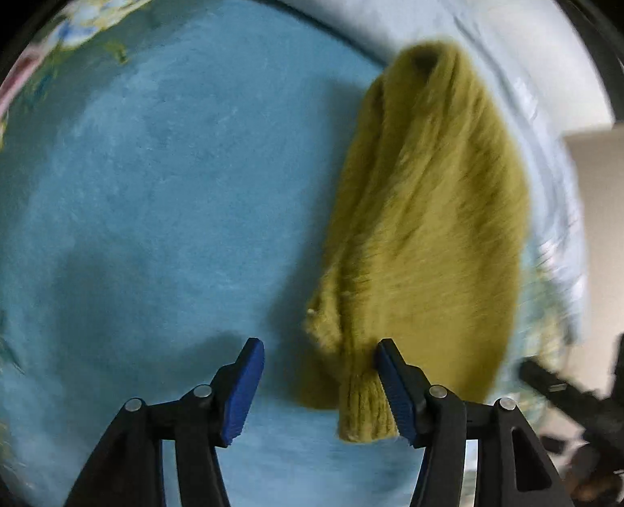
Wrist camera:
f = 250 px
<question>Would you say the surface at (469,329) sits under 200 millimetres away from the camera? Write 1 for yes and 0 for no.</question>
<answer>1</answer>
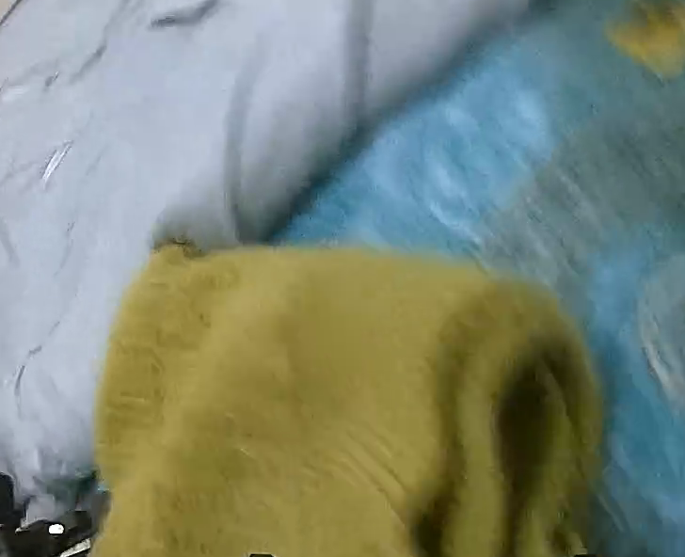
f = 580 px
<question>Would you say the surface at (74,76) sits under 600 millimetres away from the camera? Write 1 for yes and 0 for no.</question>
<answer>0</answer>
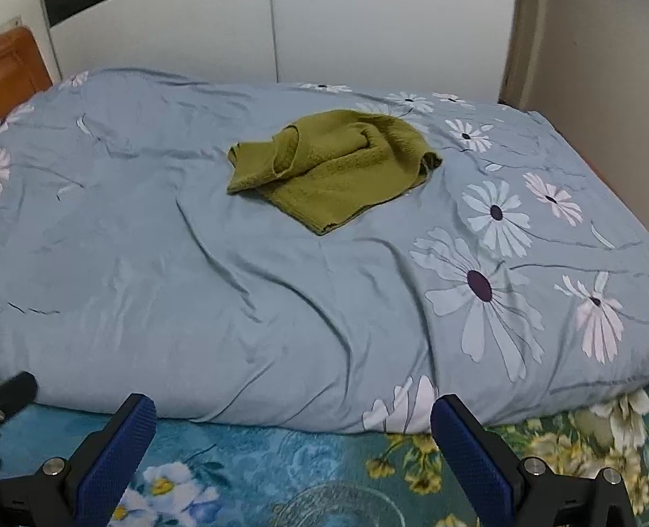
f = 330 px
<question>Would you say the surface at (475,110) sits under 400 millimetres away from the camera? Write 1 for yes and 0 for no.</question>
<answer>0</answer>
